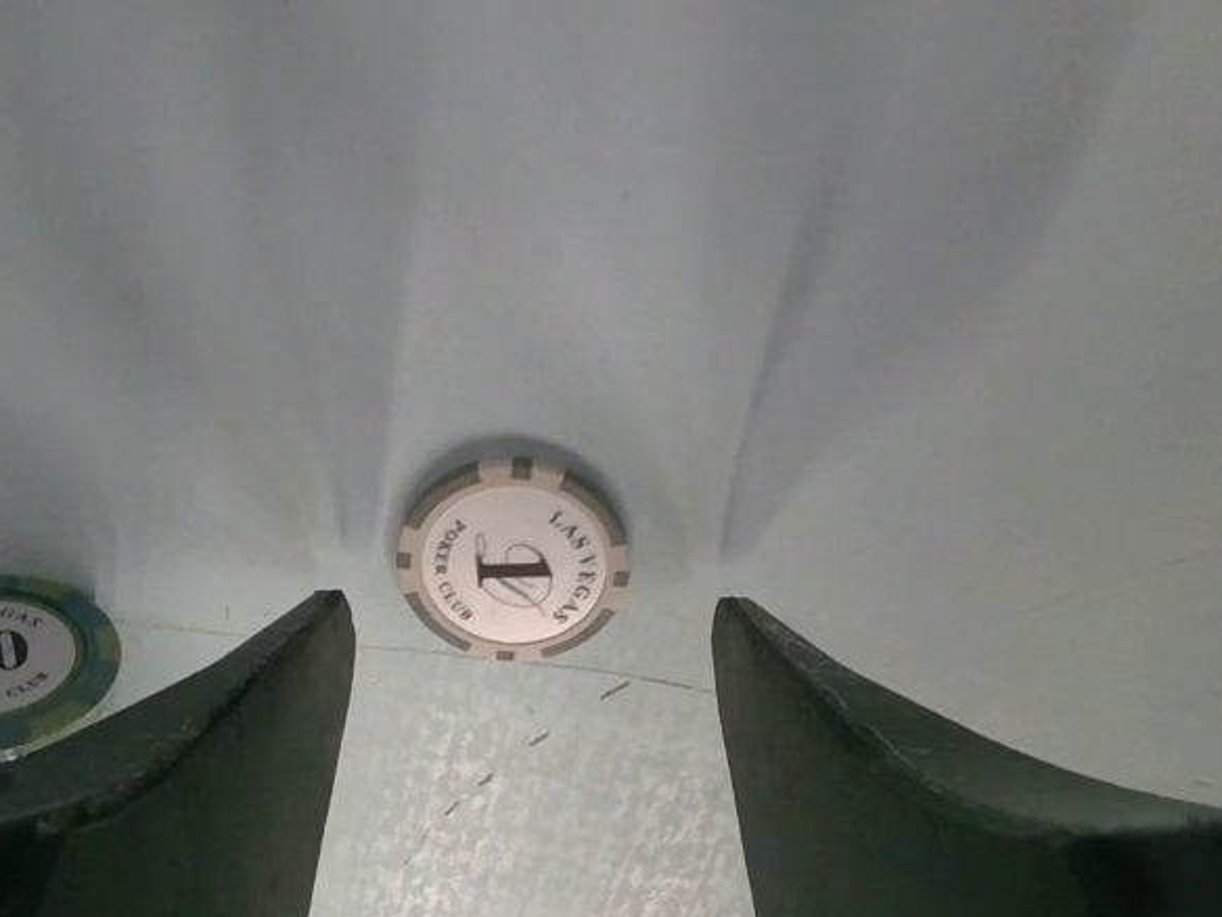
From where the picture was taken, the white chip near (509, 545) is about 15.2 centimeters away.
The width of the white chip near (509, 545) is 3.9 centimeters.
